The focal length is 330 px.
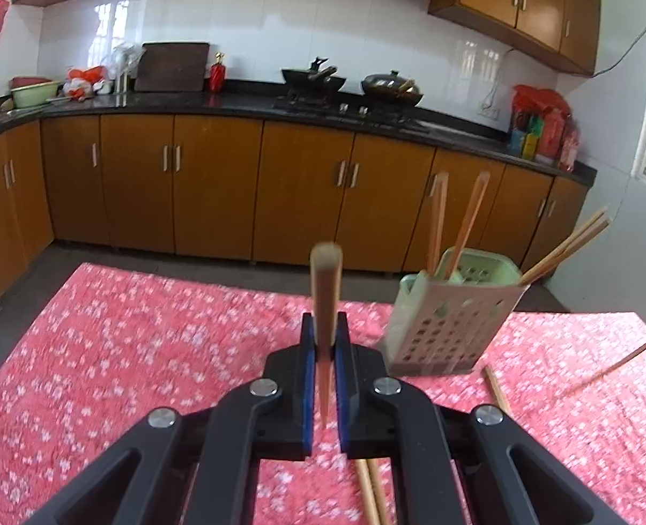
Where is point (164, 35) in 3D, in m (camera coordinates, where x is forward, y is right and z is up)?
(1.365, -0.900, 1.256)

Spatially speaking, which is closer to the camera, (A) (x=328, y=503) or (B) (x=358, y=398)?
(B) (x=358, y=398)

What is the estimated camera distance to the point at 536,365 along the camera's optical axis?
1.302ft

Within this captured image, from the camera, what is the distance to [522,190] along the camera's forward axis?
1.468 m

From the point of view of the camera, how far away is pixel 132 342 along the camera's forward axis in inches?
12.82

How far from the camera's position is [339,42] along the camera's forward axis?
1511mm

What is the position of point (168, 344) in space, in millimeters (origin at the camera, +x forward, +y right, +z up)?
(338, -175, -95)

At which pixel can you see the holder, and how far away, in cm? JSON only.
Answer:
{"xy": [454, 317], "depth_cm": 31.4}

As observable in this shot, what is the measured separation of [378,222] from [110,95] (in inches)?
62.04

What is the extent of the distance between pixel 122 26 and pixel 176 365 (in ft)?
6.661

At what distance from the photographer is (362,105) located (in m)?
1.497

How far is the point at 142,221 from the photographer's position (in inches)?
53.98

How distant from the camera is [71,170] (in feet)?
3.882

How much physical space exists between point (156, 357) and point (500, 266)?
1.307 feet

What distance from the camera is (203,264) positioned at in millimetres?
1538

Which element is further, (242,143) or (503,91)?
(503,91)

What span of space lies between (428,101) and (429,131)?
404mm

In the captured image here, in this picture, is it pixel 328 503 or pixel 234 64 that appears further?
pixel 234 64
